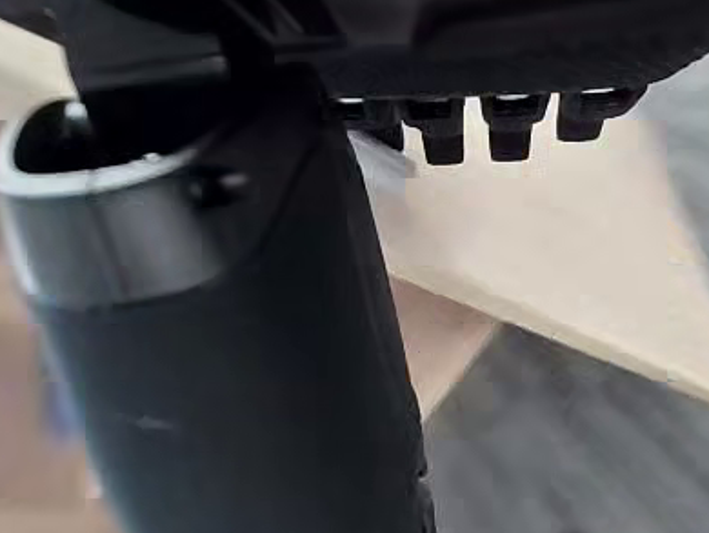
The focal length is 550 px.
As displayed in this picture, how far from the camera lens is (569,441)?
2.356 feet

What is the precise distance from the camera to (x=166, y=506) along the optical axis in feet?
0.224

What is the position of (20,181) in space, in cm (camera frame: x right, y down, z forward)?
(-2.9, -0.8, 5.4)

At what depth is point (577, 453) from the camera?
2.315 feet

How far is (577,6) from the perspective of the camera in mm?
50

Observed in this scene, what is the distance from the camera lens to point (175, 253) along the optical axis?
5.5 cm

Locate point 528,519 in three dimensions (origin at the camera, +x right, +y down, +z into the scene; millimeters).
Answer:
(236, 343, 733)

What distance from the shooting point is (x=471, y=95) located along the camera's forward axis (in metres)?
0.074

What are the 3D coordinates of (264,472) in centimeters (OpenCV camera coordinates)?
(-1.0, 2.4, 6.7)

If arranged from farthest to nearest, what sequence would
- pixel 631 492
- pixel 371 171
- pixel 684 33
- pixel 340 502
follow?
1. pixel 631 492
2. pixel 371 171
3. pixel 340 502
4. pixel 684 33

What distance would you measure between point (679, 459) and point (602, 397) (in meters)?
0.116

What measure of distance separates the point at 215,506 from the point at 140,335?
0.024m

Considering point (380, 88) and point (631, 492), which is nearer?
point (380, 88)

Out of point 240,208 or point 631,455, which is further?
point 631,455

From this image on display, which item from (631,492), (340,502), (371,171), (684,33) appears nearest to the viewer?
(684,33)

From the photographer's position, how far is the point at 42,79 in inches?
5.18

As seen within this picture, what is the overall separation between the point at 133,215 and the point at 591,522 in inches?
30.24

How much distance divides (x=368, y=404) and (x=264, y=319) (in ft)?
0.070

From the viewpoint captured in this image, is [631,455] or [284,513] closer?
[284,513]

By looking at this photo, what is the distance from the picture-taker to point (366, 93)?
72 mm

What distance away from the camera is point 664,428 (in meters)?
0.636

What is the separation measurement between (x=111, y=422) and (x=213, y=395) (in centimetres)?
1.1
